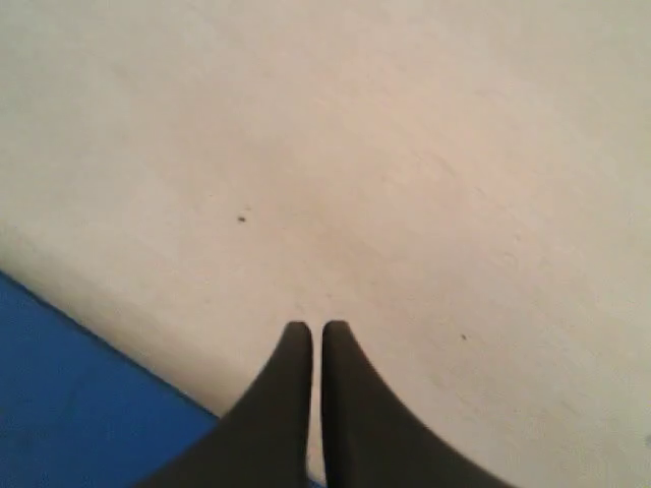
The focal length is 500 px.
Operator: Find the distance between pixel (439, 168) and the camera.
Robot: ~19.4 cm
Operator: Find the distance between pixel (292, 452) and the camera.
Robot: ~6.6 cm
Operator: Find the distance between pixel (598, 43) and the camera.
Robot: ~22.5 cm
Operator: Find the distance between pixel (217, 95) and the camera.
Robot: ~19.2 cm
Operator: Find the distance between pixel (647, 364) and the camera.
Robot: ~18.1 cm
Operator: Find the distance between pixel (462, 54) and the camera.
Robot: ~21.3 cm
